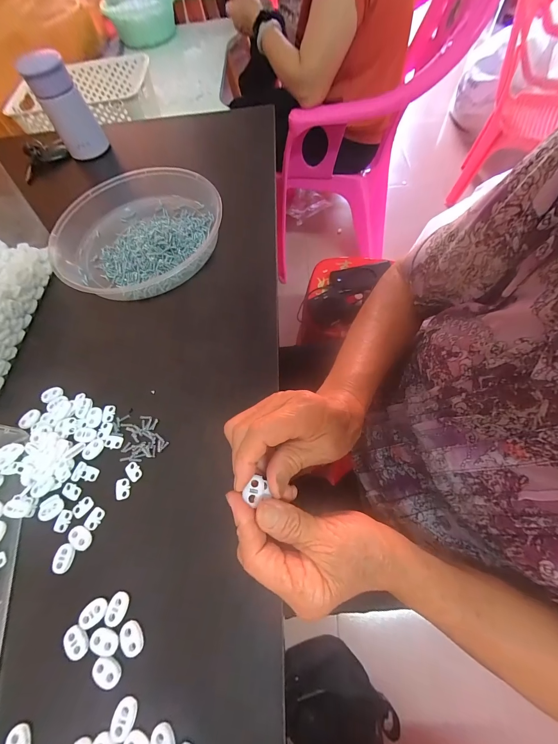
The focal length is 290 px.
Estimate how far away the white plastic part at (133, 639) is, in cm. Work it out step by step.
Endpoints: (130, 620), (133, 658)
Actual size ~ 3.0 cm
Size in the image = sqrt((133 - 130)**2 + (658 - 620)**2) = 38 px
Distance = focal length * actual size / size in the image = 290 * 3.0 / 38 = 22.9 cm
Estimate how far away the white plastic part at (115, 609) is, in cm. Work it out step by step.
Endpoints: (124, 591), (109, 627)
Actual size ~ 3.2 cm
Size in the image = sqrt((124 - 109)**2 + (627 - 591)**2) = 39 px
Distance = focal length * actual size / size in the image = 290 * 3.2 / 39 = 23.8 cm
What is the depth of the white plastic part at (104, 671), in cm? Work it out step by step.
Endpoints: (106, 657), (106, 690)
Actual size ~ 2.5 cm
Size in the image = 690 - 657 = 33 px
Distance = focal length * actual size / size in the image = 290 * 2.5 / 33 = 22.0 cm
